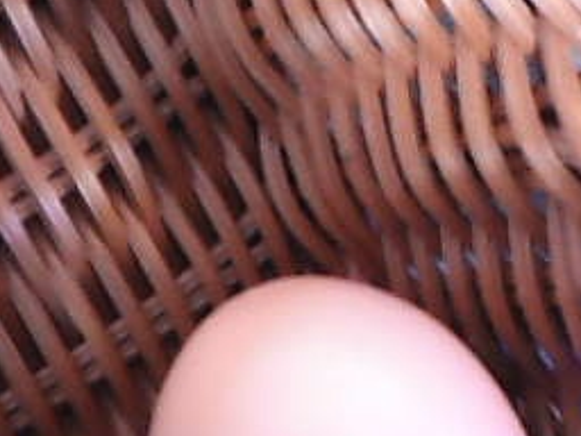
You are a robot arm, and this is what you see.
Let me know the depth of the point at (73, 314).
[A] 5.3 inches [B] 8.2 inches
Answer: A
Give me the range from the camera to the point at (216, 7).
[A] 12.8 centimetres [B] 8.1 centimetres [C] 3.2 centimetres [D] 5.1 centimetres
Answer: A
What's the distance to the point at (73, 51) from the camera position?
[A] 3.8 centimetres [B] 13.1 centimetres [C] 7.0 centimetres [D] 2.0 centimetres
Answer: B
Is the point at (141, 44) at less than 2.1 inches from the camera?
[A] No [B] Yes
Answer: A
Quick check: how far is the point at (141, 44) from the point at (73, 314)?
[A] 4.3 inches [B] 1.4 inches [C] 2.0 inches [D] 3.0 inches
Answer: B
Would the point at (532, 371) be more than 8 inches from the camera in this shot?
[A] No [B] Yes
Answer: A
